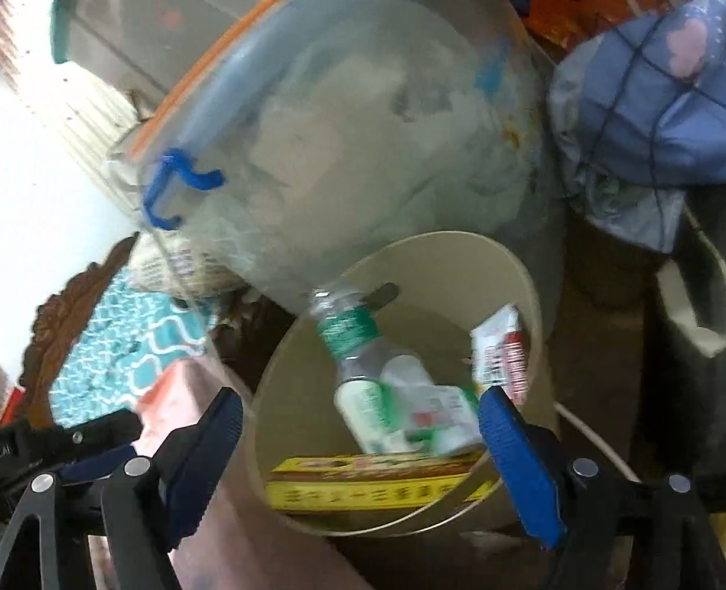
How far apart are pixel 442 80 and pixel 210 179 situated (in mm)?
184

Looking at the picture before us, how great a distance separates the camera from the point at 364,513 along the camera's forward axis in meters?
0.17

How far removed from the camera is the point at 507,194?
0.28 m

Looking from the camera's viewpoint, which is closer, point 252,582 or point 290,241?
point 252,582

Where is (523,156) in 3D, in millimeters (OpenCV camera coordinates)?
(152, -131, 303)

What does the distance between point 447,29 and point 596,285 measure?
1.021ft

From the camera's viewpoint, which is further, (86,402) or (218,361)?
(86,402)

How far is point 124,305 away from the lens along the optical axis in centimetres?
176.8

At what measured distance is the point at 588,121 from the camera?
31.0 cm

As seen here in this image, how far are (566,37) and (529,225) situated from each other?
59.7cm

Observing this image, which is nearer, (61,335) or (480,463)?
(480,463)

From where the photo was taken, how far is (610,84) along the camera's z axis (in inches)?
10.68

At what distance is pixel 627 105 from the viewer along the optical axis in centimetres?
26.5

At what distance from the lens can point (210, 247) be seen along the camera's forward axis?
16.94 inches

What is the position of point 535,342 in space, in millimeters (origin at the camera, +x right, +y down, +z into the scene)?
(77, 21, 150)

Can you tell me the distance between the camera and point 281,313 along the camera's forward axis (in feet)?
2.02

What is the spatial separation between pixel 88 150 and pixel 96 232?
57.0 centimetres

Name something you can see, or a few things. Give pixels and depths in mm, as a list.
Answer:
- yellow box (376, 486): 170 mm
- beige trash bin (477, 252): 224 mm
